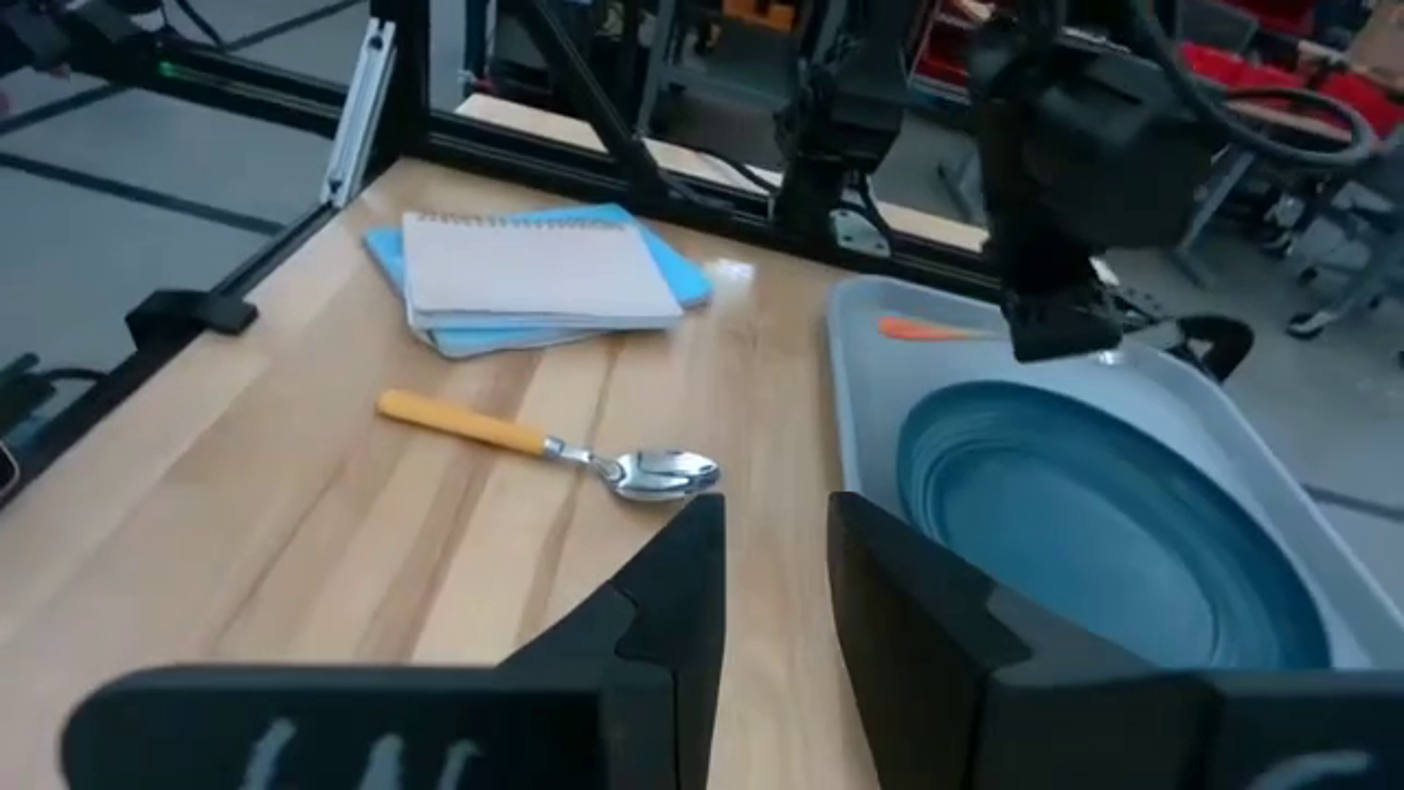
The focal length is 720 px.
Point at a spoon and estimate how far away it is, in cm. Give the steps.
Location: (650, 475)
Opposite edges: (392, 418), (712, 487)
Span in the image = √((712 - 392)² + (487 - 418)²) = 327 px
True span ≈ 17.2 cm
Depth = focal length · true span / span in the image = 720 · 17.2 / 327 = 37.9 cm
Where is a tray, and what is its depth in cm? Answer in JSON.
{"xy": [1133, 382], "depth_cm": 59.1}
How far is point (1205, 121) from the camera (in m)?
0.29
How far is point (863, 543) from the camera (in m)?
0.09
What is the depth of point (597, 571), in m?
0.33
